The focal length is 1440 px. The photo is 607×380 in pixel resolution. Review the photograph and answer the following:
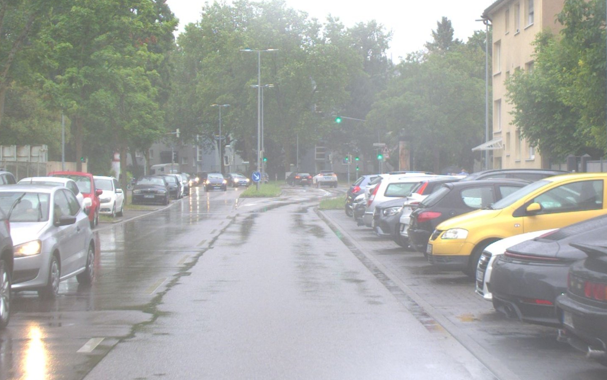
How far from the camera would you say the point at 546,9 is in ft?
184

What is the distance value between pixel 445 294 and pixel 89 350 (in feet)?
23.3

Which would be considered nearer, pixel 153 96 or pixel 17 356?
pixel 17 356

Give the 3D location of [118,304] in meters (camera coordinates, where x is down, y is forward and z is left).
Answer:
(1.31, 16.59, 2.12)

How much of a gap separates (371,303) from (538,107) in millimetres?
36161

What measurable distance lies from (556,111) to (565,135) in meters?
0.94

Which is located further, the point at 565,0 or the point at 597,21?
the point at 565,0

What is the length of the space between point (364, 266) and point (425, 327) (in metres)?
9.43

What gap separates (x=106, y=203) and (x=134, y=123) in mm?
19355

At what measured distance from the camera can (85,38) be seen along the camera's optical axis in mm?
47730

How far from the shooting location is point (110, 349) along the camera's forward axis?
1252 cm

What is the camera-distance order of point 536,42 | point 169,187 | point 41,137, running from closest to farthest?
point 536,42 → point 169,187 → point 41,137

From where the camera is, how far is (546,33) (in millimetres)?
56455

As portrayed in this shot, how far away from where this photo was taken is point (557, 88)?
51703 millimetres

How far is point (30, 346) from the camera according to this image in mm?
17307

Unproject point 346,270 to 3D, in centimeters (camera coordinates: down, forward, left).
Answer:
(127, 2283, -68)

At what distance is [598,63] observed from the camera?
43124 mm

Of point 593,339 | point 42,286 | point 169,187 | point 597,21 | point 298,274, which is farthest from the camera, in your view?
point 169,187

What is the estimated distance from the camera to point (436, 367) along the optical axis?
1186cm

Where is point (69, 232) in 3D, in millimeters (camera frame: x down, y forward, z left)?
(527, 18035, 2933)

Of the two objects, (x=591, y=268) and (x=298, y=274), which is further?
(x=298, y=274)

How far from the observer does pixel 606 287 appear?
32.9 ft

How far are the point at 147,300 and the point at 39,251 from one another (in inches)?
56.2
